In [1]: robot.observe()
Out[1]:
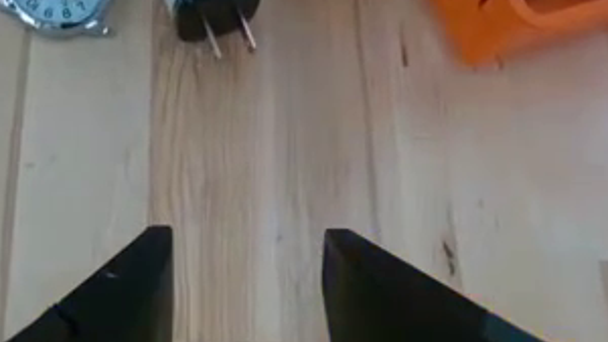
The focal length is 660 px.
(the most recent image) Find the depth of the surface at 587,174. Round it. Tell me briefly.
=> Close to 10 inches.
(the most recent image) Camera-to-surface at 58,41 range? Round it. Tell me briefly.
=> Looks like 9 inches.
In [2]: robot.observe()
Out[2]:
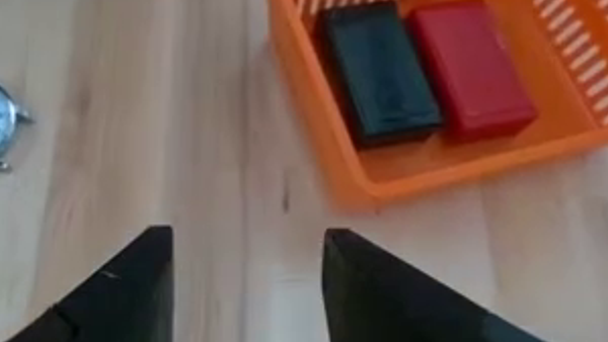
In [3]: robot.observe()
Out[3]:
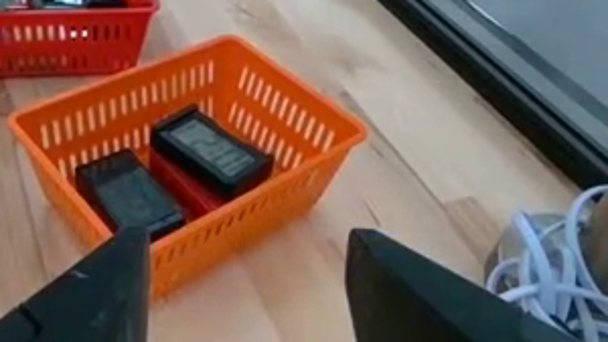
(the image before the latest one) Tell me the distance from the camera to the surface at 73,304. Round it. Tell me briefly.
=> Approximately 3 inches.
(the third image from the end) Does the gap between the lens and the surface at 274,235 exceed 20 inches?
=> No
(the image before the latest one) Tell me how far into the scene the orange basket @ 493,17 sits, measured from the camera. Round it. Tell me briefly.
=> Somewhere near 13 inches.
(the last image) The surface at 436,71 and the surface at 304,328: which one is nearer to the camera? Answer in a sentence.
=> Pretty sure it's the surface at 304,328.
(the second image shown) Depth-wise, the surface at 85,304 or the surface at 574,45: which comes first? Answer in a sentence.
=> The surface at 85,304 sits closer.
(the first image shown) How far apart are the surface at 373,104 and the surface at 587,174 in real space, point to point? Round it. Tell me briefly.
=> About 3 inches.
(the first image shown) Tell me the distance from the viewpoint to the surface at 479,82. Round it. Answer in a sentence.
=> The depth is 10 inches.
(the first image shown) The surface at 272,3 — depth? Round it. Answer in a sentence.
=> Its depth is about 10 inches.
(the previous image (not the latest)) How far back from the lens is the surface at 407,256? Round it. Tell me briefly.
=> About 11 inches from the camera.
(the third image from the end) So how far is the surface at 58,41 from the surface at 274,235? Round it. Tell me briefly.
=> Around 4 inches, point to point.
